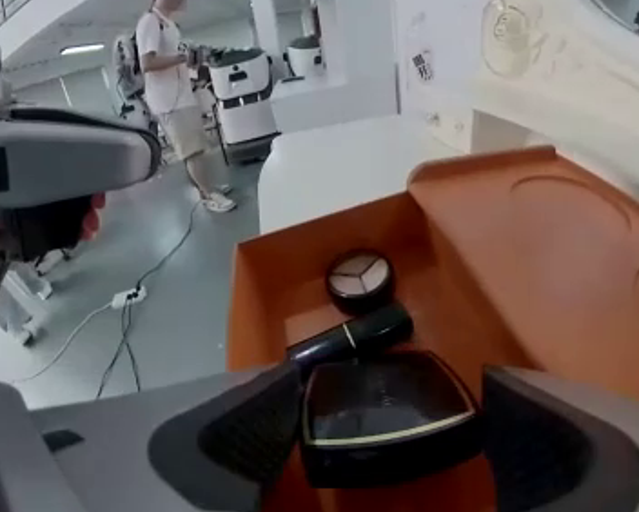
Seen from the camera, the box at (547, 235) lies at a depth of 113 millimeters.
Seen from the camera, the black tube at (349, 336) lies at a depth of 154 millimeters.
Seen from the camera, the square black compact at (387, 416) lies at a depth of 97 millimeters.
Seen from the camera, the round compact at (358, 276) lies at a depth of 189 millimeters.
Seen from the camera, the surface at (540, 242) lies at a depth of 111 millimeters.
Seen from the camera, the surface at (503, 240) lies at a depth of 120 millimeters.
